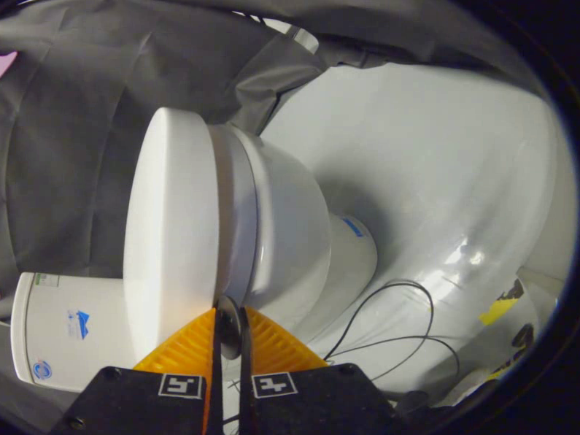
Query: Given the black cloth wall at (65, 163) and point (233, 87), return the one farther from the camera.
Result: point (233, 87)
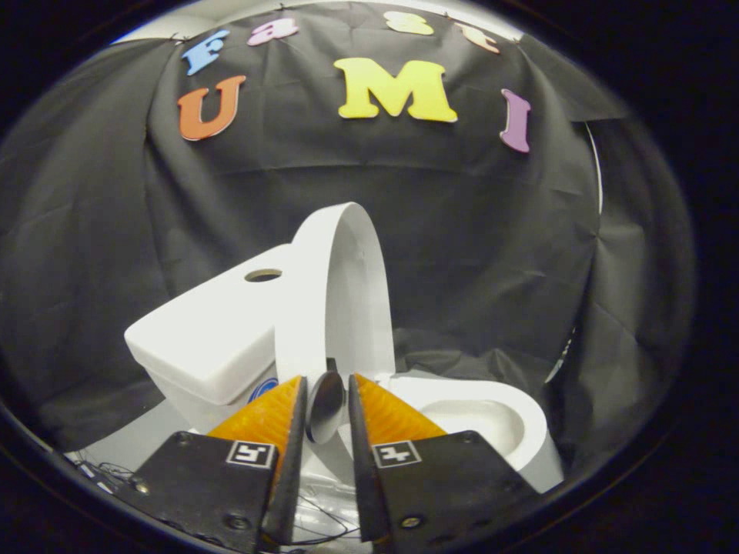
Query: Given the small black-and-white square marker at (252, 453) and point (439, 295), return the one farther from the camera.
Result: point (439, 295)
